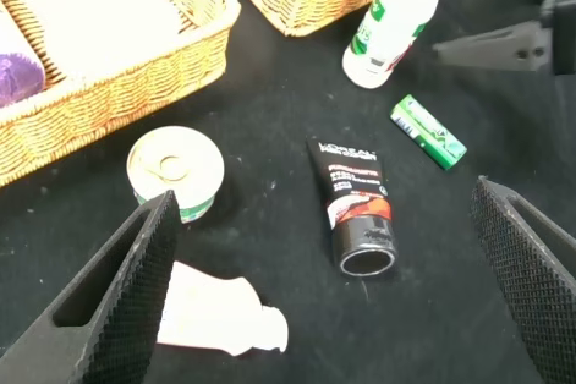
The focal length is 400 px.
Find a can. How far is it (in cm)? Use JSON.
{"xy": [174, 159], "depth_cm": 27.9}
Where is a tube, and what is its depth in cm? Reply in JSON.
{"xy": [347, 165], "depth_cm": 33.6}
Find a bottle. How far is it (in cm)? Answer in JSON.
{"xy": [400, 15], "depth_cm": 33.3}
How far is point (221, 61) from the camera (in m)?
0.347
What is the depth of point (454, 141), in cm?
38.9
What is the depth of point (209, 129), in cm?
33.9
